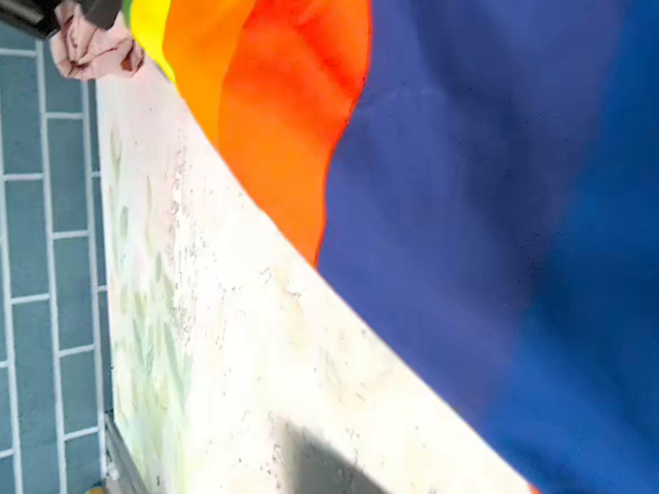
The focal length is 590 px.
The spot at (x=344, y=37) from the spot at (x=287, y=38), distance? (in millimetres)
Approx. 28 mm
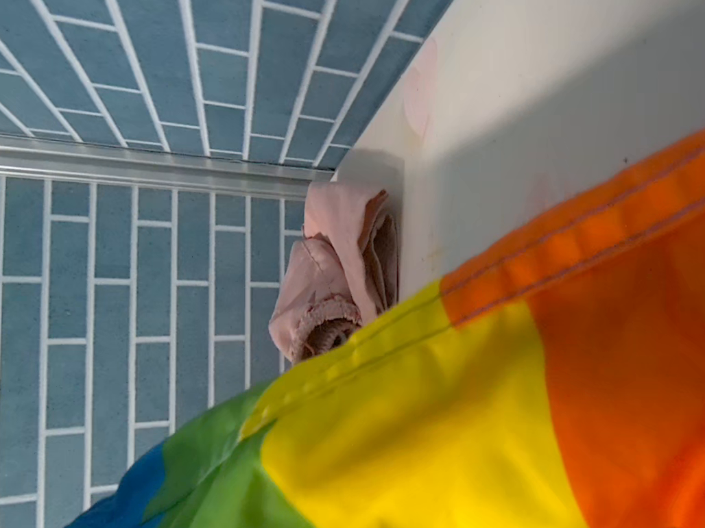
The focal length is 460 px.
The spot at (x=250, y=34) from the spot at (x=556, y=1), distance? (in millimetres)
Approx. 241 mm
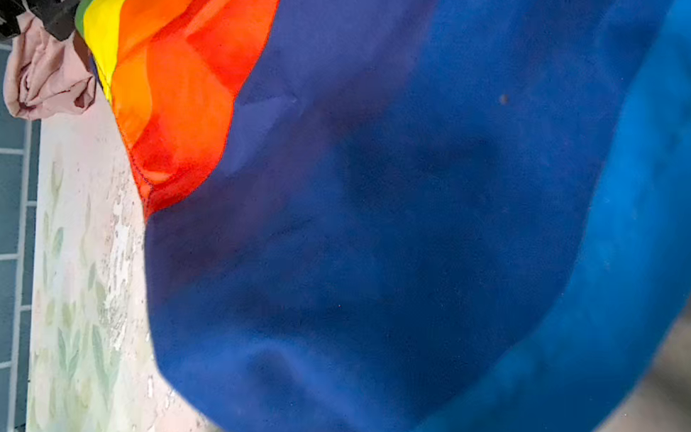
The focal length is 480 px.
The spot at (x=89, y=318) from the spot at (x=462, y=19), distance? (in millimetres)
Approx. 446 mm
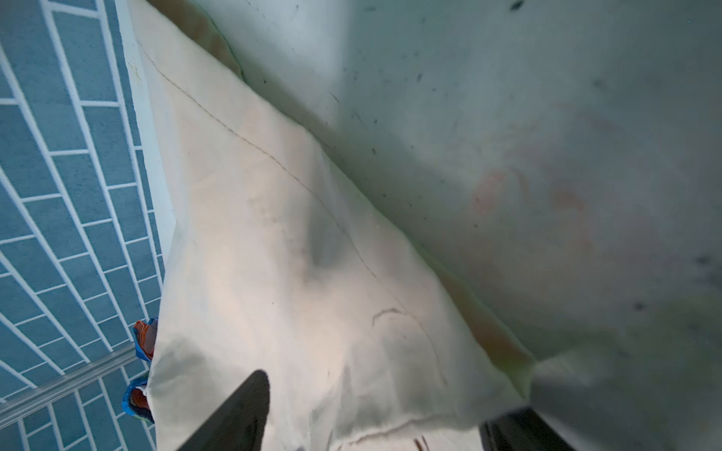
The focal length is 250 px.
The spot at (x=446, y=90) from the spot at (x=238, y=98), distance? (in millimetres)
Approx. 96 mm
